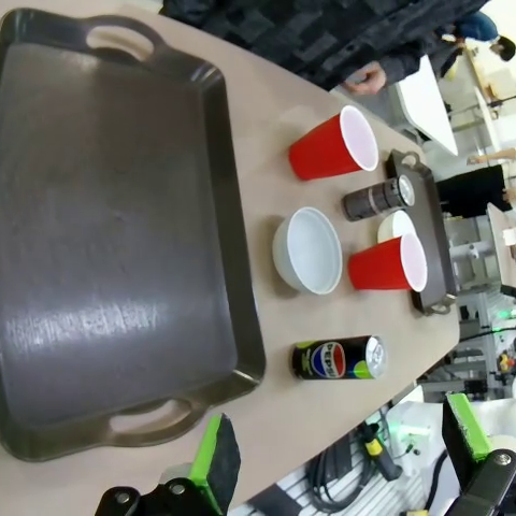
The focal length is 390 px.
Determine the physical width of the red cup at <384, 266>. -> 8.5 centimetres.
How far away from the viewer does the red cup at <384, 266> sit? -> 65.1 centimetres.
